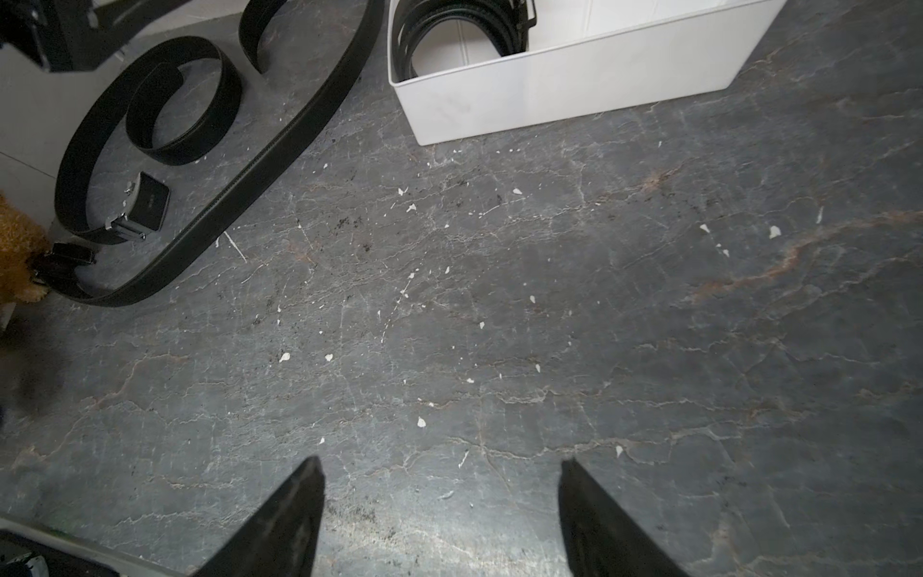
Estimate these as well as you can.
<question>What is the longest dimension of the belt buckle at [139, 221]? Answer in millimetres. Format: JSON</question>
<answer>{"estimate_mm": 84}</answer>
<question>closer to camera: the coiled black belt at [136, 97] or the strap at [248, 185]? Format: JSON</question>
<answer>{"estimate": "strap"}</answer>
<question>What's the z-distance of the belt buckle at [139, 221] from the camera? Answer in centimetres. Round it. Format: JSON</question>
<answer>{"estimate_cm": 41}</answer>
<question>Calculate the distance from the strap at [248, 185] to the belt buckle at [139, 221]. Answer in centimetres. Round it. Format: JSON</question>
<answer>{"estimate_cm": 16}</answer>
